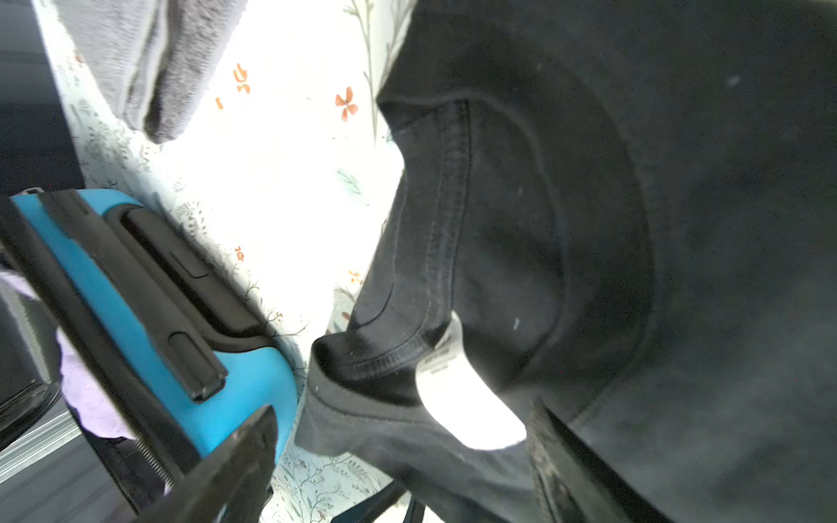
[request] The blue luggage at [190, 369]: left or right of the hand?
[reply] Left.
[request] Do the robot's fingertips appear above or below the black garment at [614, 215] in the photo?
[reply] Below.
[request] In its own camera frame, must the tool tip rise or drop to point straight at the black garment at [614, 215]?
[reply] Up.
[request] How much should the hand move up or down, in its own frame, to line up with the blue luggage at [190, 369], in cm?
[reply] Down 6.2 cm.
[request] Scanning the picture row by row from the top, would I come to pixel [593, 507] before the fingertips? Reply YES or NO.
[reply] NO.
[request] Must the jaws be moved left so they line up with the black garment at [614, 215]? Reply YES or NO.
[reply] NO.
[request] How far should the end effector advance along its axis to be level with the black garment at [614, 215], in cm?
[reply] 0.8 cm.
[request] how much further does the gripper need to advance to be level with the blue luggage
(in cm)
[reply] 8.1 cm.
